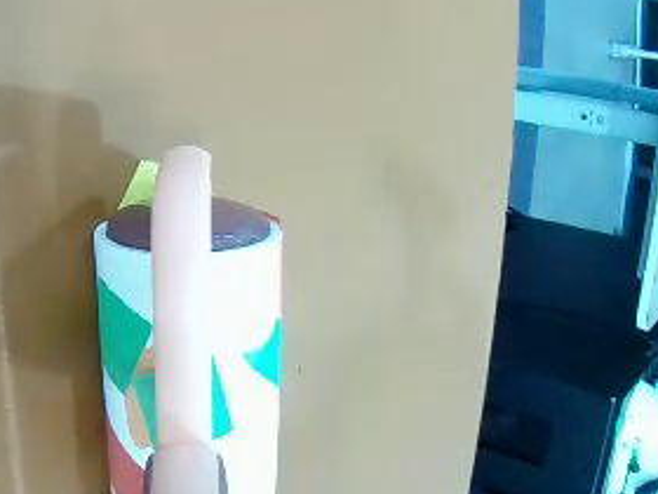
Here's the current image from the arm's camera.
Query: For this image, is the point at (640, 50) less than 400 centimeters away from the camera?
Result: Yes.
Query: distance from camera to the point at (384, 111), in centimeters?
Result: 30.4 centimeters.
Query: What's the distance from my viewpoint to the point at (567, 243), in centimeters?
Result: 190.4 centimeters.
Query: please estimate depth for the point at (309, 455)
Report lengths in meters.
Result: 0.305 meters.
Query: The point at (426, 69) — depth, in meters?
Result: 0.324 meters.
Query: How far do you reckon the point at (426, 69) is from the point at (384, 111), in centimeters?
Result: 3.4 centimeters.
